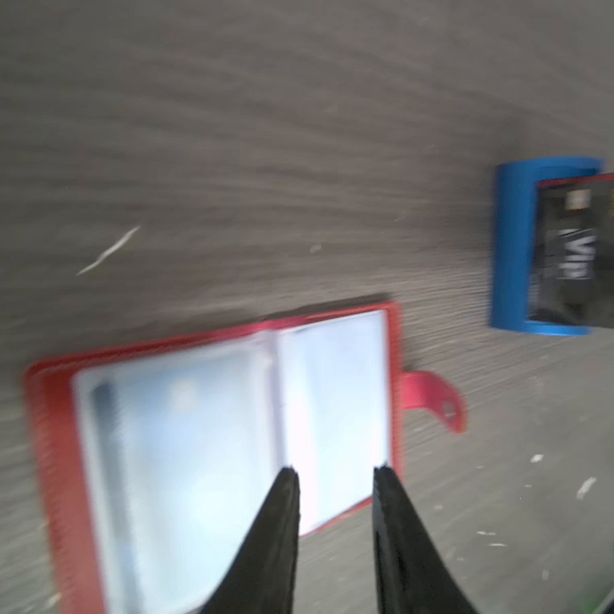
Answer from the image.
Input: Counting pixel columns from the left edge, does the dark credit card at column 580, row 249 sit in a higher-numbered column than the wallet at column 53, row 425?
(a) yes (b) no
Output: a
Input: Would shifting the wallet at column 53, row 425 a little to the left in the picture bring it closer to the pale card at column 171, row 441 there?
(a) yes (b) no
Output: b
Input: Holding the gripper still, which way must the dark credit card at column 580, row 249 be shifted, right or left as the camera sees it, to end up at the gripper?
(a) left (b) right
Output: a
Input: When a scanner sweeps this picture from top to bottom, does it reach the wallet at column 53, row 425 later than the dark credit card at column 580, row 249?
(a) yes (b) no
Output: a
